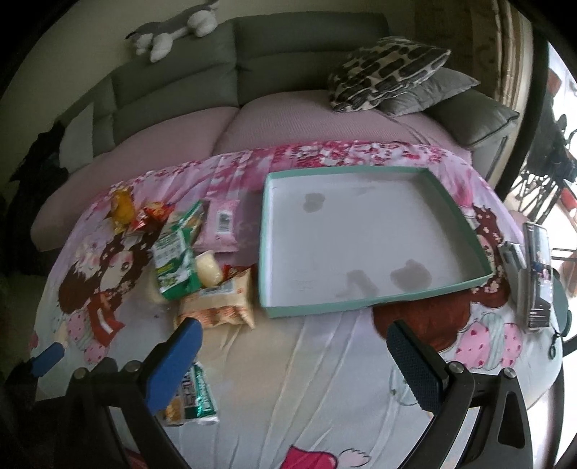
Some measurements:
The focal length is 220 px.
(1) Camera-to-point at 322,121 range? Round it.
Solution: 52 cm
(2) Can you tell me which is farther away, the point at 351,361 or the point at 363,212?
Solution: the point at 363,212
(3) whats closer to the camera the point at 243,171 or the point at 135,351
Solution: the point at 135,351
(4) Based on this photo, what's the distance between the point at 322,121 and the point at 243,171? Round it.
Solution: 28 cm
